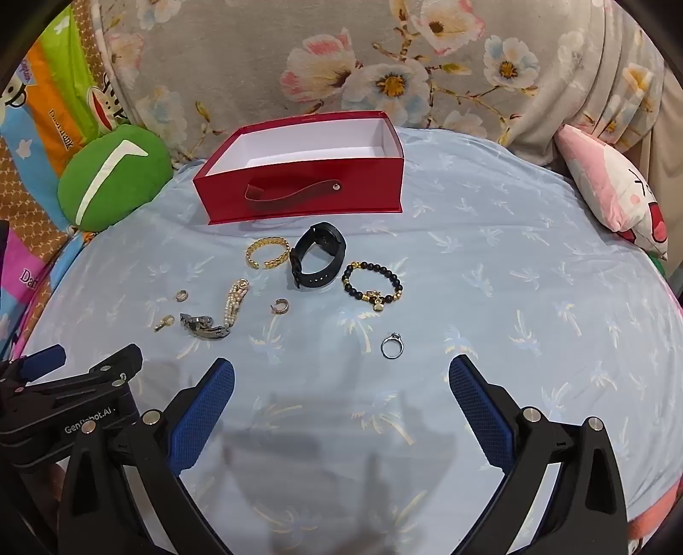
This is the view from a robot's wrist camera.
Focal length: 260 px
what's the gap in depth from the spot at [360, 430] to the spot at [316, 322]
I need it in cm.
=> 7.5 centimeters
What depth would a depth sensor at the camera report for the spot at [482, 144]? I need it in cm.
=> 51.5 centimeters
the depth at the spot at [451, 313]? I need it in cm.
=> 25.8 centimeters
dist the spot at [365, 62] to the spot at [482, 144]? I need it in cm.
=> 34.0 centimeters
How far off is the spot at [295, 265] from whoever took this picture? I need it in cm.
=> 28.6 centimeters
